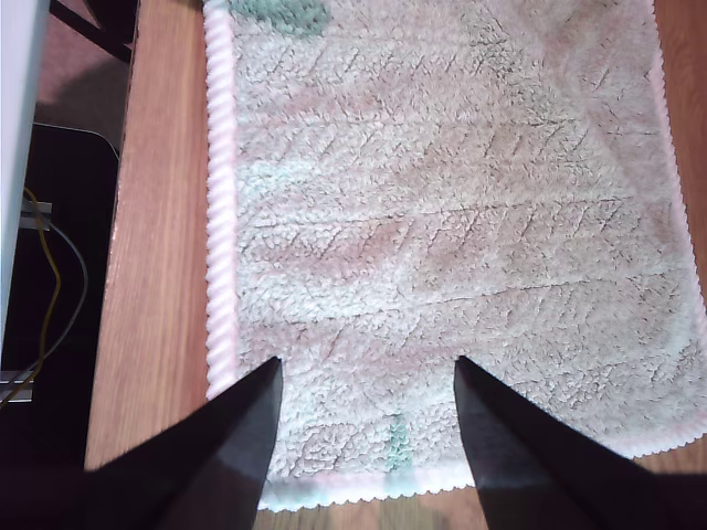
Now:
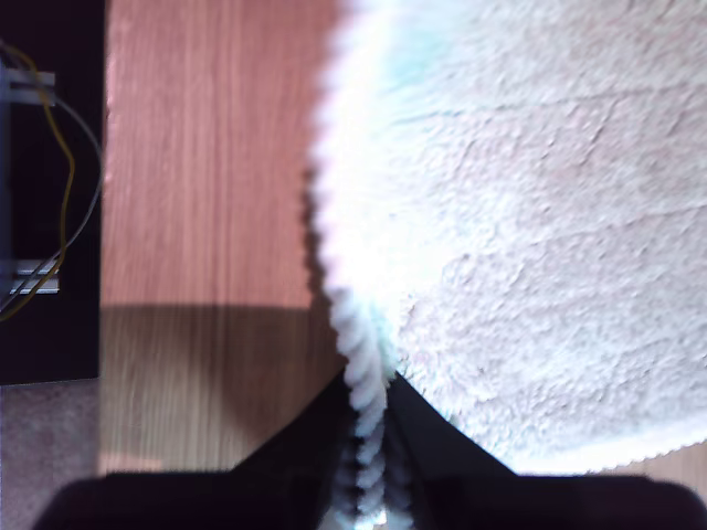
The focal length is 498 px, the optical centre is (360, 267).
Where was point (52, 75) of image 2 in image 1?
[49, 204]
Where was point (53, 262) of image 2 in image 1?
[29, 372]
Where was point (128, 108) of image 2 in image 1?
[139, 208]
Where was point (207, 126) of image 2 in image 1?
[190, 219]
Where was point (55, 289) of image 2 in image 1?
[29, 399]
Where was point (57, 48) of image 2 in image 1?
[57, 181]
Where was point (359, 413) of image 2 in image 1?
on the gripper
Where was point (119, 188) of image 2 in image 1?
[129, 257]
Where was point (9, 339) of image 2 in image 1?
out of view
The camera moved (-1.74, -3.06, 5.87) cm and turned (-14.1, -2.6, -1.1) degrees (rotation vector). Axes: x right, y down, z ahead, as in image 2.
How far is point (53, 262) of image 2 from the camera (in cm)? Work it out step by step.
In image 1: (29, 372)
Lens distortion: small
Without the rotation = (29, 372) rotated by (14.1, 2.6, 1.1) degrees = (66, 241)
Disparity in y = 241 − 262 = -21 px
Pixels from centre = 241 − 267 = -26 px
Depth = (focal length × move down − pixels from centre × move ahead) ÷ disparity = (498 × (-3.06) − (-26) × 5.87) ÷ (-21) = (-1523.88 − (-152.62)) ÷ (-21) = -1371.26 ÷ (-21) = 65.3 cm
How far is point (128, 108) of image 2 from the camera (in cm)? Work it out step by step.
In image 1: (139, 208)
Lens distortion: small
Without the rotation = (139, 208) rotated by (14.1, 2.6, 1.1) degrees = (155, 75)
Disparity in y = 75 − 108 = -33 px
Pixels from centre = 75 − 267 = -192 px
Depth = (focal length × move down − pixels from centre × move ahead) ÷ disparity = (498 × (-3.06) − (-192) × 5.87) ÷ (-33) = (-1523.88 − (-1127.04)) ÷ (-33) = -396.84 ÷ (-33) = 12.0 cm
